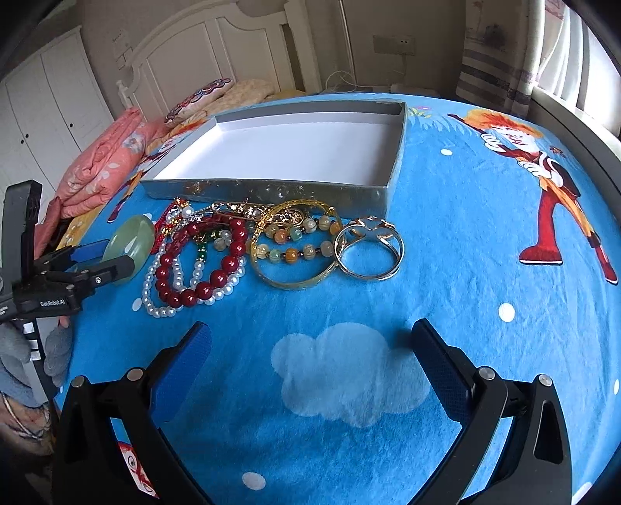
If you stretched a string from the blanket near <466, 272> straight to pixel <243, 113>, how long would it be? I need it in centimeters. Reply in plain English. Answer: Straight line: 34.7 cm.
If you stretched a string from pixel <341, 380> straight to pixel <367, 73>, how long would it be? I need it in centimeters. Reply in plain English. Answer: Straight line: 113.2 cm.
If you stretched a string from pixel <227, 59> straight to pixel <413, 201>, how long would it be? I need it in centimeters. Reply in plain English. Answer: Straight line: 128.1 cm.
